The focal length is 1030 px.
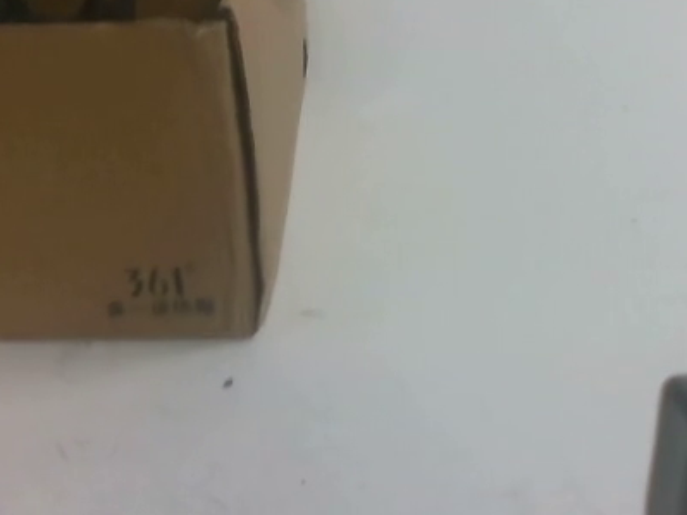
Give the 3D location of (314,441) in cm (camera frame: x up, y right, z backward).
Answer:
(-5.9, -0.9, -32.9)

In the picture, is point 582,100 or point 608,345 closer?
point 608,345

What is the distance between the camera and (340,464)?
320 millimetres

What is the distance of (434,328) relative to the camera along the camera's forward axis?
1.234ft

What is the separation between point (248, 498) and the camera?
0.309 m

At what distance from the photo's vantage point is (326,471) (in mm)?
318

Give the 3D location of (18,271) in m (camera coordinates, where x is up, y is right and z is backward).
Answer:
(-0.005, -0.110, -0.349)

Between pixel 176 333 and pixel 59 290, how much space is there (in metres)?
0.043

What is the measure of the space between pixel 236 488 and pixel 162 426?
0.124 feet

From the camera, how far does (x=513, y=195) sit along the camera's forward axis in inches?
17.75

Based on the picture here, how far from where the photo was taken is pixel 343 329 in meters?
0.376

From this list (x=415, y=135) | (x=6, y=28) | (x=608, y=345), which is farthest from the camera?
(x=415, y=135)

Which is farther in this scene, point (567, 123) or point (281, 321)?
point (567, 123)

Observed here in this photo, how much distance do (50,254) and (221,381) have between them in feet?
0.234

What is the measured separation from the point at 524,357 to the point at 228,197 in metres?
0.118

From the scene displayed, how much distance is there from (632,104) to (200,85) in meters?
0.288

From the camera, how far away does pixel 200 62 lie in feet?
0.982

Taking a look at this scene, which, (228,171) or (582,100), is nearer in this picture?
(228,171)

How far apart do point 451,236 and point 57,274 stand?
160 millimetres

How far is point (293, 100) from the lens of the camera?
46.2cm

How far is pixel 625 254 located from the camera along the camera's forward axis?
16.25 inches

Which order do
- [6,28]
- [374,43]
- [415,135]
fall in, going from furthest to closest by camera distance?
[374,43] → [415,135] → [6,28]

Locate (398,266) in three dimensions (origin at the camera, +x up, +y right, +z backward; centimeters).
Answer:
(-0.3, 2.2, -40.9)
